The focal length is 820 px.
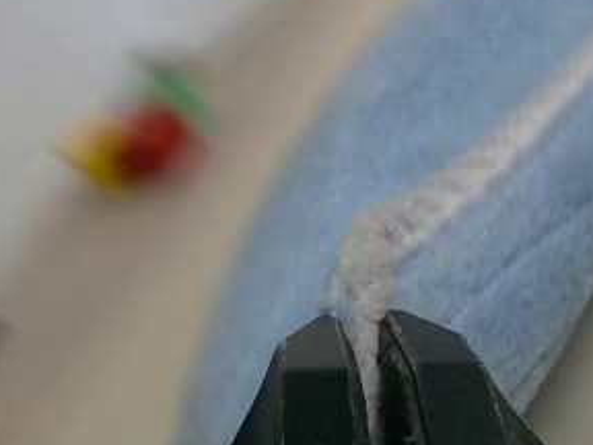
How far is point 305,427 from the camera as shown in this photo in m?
0.070

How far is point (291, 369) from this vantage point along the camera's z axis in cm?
7.7

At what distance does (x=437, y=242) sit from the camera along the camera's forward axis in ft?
0.338

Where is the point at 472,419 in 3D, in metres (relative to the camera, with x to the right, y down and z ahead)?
(0.015, 0.017, 0.071)

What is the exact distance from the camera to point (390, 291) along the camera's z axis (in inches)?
3.79

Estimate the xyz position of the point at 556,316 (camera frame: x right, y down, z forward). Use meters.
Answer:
(0.041, 0.015, 0.128)

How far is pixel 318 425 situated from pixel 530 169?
5.8 centimetres

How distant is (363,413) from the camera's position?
0.074 metres

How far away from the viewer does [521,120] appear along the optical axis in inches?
4.58

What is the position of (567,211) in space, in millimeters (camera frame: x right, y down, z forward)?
(40, -2, 120)

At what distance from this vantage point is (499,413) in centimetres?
7.2

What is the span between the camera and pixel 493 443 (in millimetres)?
68

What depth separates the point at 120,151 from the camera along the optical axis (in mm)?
558
